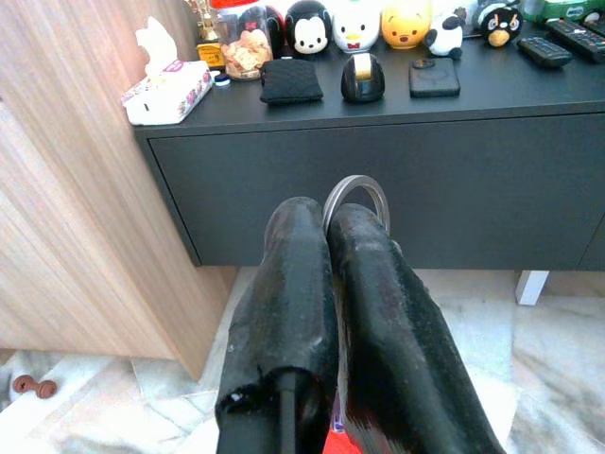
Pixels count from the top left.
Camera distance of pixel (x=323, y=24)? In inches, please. The depth is 31.5 inches.
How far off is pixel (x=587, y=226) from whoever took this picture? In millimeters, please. Close to 667 millimeters.
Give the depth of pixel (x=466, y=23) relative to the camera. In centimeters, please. Maybe 81.4 centimeters.
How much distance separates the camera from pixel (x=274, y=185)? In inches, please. Around 27.7 inches.
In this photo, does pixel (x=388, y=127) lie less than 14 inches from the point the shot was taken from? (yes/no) No
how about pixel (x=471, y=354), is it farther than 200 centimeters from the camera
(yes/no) No
